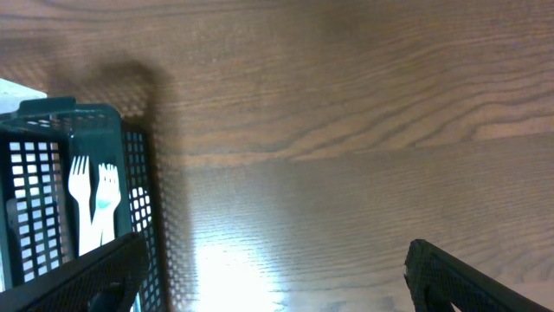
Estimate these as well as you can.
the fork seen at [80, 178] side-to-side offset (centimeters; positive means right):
-24.2
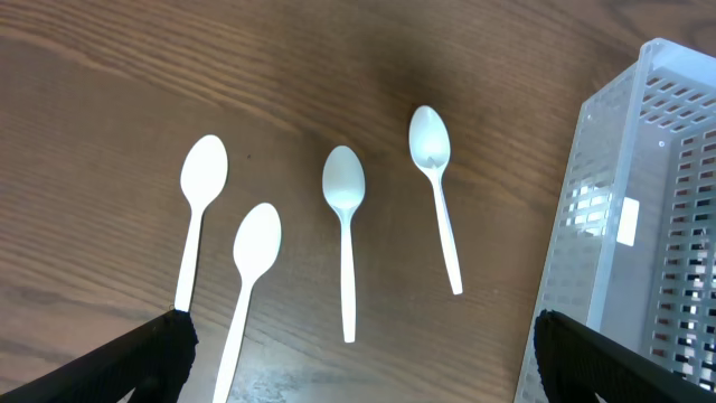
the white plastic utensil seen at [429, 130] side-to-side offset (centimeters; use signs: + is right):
6.2
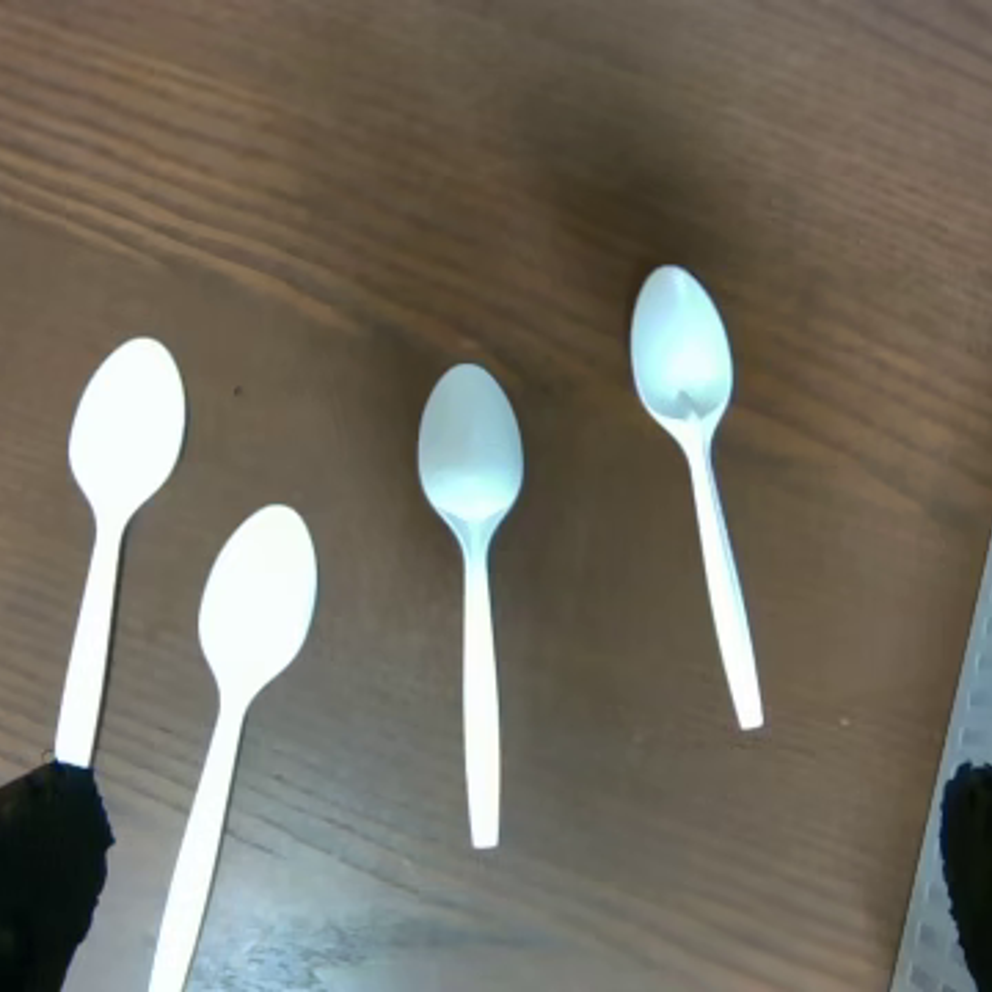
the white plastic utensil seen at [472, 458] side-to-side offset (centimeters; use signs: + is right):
-1.4
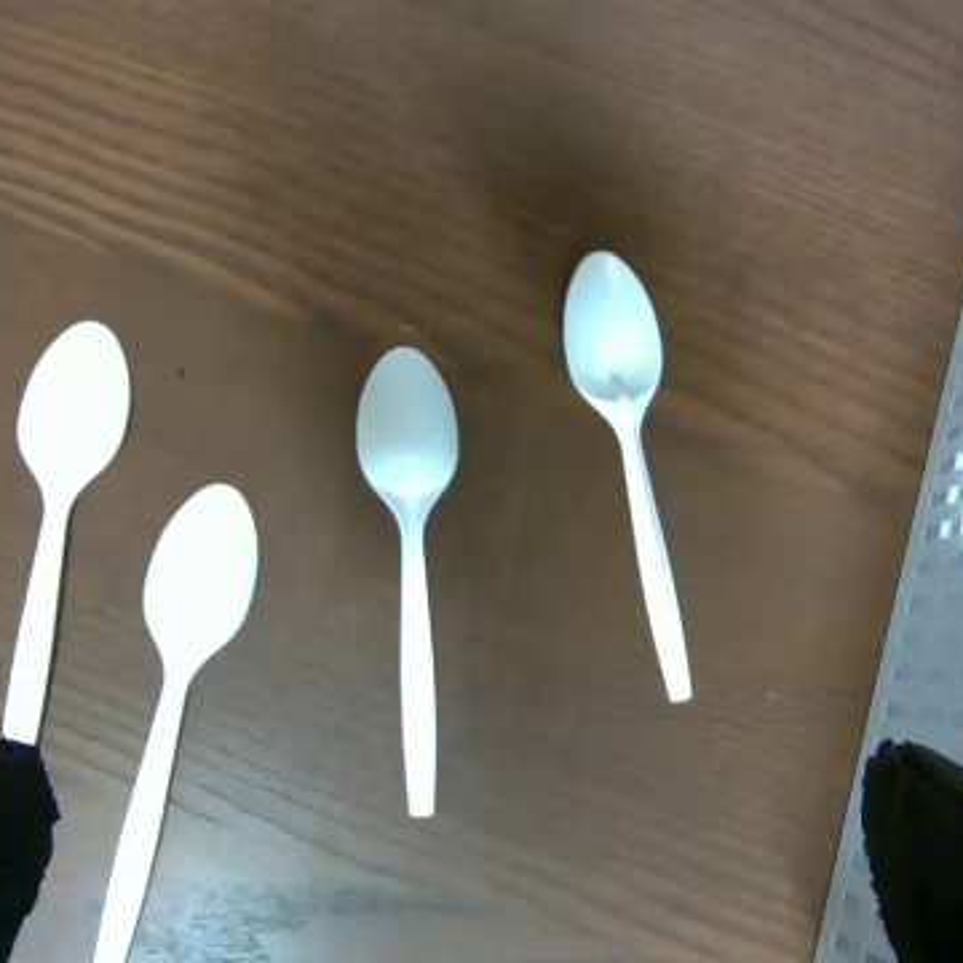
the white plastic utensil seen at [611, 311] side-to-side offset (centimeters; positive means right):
6.2
